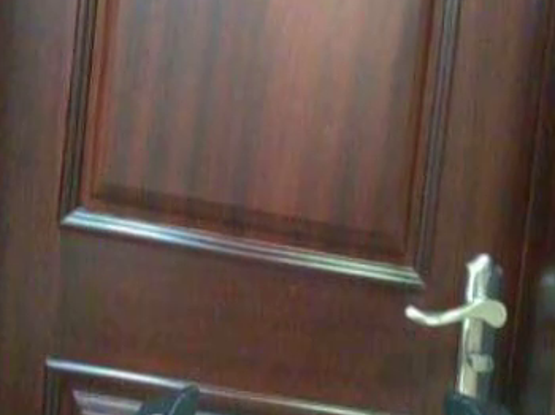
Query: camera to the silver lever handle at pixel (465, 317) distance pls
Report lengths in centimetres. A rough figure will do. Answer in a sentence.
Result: Its depth is about 57 cm.
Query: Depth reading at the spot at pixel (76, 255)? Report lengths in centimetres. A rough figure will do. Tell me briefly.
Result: Close to 61 cm.
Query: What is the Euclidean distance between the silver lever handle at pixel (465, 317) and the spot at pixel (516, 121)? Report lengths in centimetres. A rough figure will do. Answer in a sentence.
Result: That's roughly 19 cm.
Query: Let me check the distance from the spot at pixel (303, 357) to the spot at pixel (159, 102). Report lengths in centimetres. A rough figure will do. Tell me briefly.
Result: About 28 cm, straight-line.
